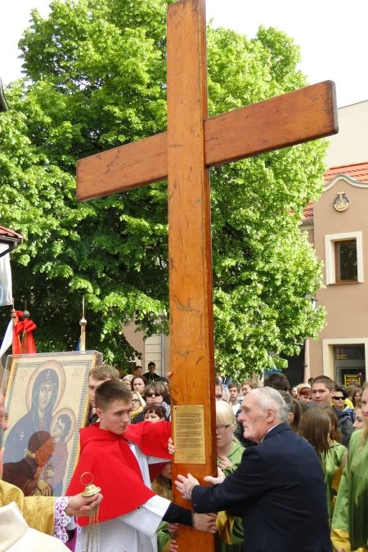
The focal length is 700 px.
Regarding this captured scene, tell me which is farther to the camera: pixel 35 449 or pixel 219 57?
pixel 219 57

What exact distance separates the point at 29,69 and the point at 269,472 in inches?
683

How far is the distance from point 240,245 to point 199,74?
14210 millimetres

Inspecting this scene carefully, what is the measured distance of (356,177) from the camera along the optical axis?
23094 millimetres

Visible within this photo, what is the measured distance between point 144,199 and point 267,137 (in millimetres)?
13061

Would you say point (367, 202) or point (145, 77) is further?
point (367, 202)

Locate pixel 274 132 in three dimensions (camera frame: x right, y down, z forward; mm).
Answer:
(462, -732, 3598)

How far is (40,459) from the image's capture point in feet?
18.1

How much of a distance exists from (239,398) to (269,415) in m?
8.44

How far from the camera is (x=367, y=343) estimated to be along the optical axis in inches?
837

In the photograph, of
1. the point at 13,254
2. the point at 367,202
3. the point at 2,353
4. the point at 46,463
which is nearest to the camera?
the point at 46,463

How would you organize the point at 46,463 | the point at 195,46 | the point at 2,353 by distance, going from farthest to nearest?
the point at 2,353, the point at 46,463, the point at 195,46

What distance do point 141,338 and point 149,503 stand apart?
22.1 meters

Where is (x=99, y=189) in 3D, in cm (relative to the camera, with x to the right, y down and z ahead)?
(-52, -53, 434)

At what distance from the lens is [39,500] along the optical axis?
354 centimetres

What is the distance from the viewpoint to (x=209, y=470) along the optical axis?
11.7 feet

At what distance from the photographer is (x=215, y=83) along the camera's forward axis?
17047 millimetres

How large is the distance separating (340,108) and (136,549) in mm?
24044

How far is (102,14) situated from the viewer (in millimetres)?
17859

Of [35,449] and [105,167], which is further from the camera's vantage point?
[35,449]

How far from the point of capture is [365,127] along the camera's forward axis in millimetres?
25750

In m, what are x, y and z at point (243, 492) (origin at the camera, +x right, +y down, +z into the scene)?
(0.27, 0.98, 3.20)

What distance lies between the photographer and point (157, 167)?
405 cm
